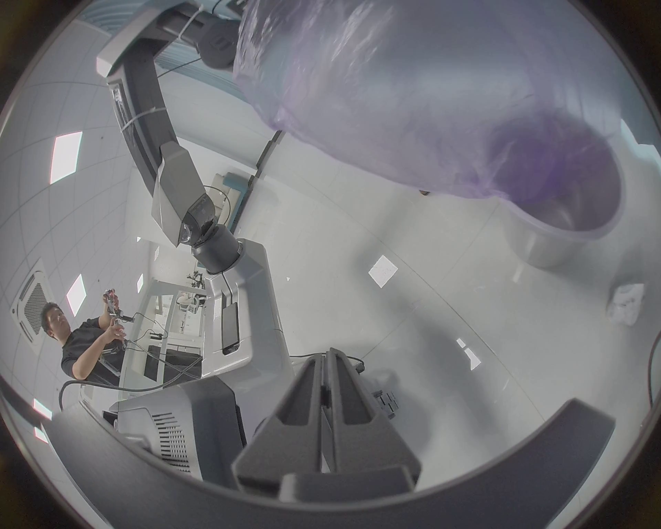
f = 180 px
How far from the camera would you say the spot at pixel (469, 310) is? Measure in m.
0.34 m
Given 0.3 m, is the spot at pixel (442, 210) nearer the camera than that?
No
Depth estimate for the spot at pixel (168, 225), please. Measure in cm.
23 cm
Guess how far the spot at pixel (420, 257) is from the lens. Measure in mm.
468 mm
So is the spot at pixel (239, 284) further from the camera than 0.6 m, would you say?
No
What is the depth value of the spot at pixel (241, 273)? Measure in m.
0.30 m
